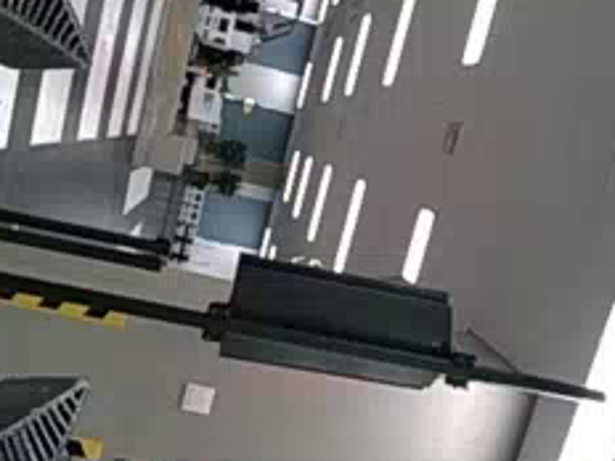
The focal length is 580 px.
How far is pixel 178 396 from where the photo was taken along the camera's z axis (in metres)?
2.441

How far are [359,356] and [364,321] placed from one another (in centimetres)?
11.8

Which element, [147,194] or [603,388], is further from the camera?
[147,194]

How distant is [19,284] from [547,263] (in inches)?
92.91

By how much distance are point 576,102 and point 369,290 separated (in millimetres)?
1792

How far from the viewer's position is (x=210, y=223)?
938.4 centimetres

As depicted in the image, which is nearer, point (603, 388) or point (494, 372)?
point (494, 372)

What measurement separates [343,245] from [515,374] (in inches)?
200.55

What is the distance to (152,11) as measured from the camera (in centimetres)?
536.9

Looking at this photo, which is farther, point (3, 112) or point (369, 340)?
point (3, 112)

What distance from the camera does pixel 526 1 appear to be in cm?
369.0

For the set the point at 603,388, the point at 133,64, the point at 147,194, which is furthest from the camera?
the point at 147,194

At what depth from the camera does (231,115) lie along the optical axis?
9.636 metres

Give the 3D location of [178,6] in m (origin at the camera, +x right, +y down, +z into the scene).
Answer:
(-1.424, -2.484, 6.269)

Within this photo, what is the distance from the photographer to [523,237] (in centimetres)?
312.3

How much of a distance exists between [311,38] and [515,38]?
622.3 cm

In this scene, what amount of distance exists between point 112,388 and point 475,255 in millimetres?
2269

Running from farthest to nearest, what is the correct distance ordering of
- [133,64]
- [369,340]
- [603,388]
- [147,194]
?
[147,194] > [133,64] > [603,388] > [369,340]

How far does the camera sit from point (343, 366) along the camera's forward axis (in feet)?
5.905

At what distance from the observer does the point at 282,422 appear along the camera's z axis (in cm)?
252.0

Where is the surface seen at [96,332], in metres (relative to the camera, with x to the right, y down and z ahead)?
(-0.869, 0.421, 2.351)

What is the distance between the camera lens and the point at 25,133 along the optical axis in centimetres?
291.2

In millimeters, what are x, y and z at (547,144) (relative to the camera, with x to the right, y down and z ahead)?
(1286, -464, 3092)
